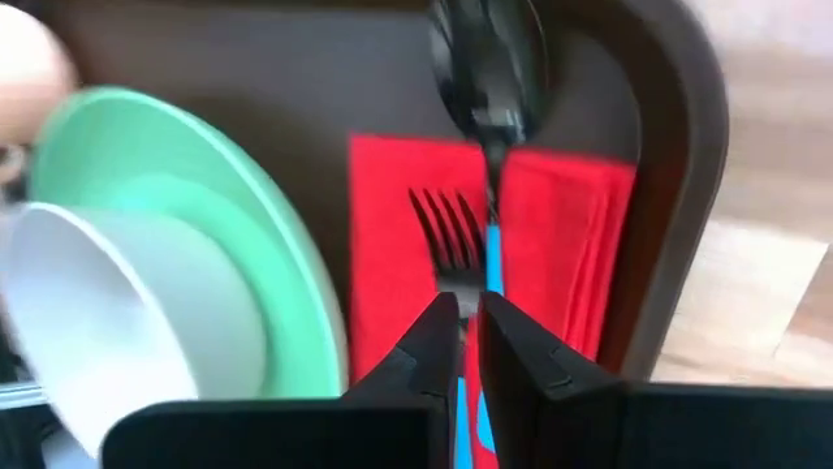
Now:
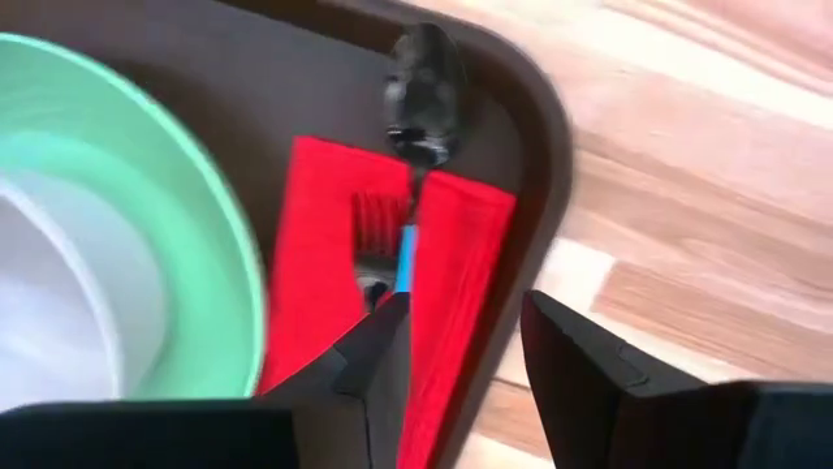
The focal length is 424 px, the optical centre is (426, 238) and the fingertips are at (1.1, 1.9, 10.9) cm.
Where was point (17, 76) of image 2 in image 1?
[108, 132]
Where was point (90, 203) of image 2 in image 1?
[175, 232]
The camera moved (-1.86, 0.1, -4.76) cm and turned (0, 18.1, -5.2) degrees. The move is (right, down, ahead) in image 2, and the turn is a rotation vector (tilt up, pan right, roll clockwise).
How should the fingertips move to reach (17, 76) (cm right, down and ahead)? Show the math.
Match in image 1: (108, 132)
Lens distortion: small
Without the rotation = (108, 132) rotated by (0, -18.1, 5.2) degrees = (-160, 44)
Disparity in x = -160 - 17 = -177 px
Pixels from centre = -160 - 426 = -586 px
Depth = (focal length * move right - pixels from centre * move ahead) / disparity = (424 * (-1.86) - (-586) * (-4.76)) / (-177) = (-788.64 - 2789.36) / (-177) = -3578 / (-177) = 20.2 cm
Right of the camera: about -19.7 cm
Down from the camera: about -7.8 cm
Offset = (right, down, depth) - fingertips = (-19.7, -7.8, 20.2) - (1.1, 1.9, 10.9) = (-20.8, -9.7, 9.3) cm
Is that point where the fingertips would close? no
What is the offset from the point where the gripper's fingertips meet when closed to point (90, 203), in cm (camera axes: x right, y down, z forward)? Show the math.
Match in image 1: (175, 232)
Lens distortion: small
Without the rotation = (175, 232) rotated by (0, -18.1, 5.2) degrees = (-54, 193)
Disparity in x = -54 - 90 = -144 px
Pixels from centre = -54 - 426 = -480 px
Depth = (focal length * move right - pixels from centre * move ahead) / disparity = (424 * (-1.86) - (-480) * (-4.76)) / (-144) = (-788.64 - 2284.8) / (-144) = -3073.44 / (-144) = 21.3 cm
Right of the camera: about -17.1 cm
Down from the camera: about -1.8 cm
Offset = (right, down, depth) - fingertips = (-17.1, -1.8, 21.3) - (1.1, 1.9, 10.9) = (-18.2, -3.7, 10.4) cm
Is that point where the fingertips would close? no
